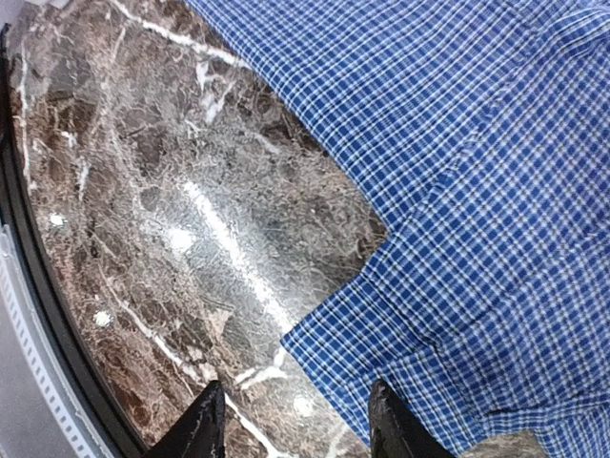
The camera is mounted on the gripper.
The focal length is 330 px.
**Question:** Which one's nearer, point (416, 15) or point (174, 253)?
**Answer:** Point (416, 15).

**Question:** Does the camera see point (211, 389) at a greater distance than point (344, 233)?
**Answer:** Nope.

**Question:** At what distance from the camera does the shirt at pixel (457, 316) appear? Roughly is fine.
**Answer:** 0.12m.

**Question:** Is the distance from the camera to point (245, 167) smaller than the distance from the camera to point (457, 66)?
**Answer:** Nope.

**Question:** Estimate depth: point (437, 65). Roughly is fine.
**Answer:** 0.13m.

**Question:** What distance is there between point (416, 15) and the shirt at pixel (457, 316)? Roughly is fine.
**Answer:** 0.14m.

